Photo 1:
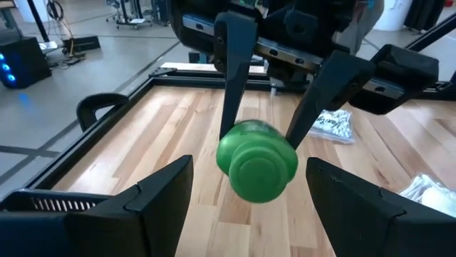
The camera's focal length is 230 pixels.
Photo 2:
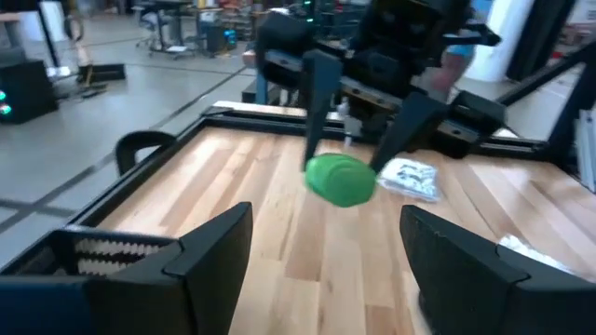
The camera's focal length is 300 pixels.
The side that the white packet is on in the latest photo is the right.
